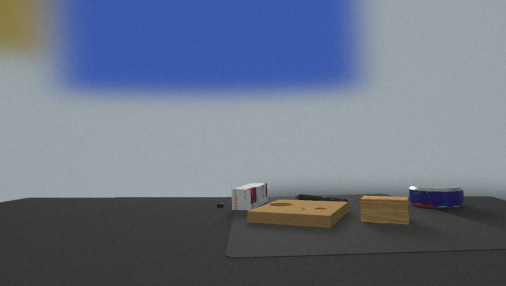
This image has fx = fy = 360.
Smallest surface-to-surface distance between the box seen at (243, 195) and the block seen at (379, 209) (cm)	19.5
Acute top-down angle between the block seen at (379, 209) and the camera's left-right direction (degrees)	25
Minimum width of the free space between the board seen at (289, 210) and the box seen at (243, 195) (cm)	3.9
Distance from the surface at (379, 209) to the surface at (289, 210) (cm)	12.6
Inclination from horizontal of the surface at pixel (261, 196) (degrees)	90
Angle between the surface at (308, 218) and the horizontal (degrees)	90
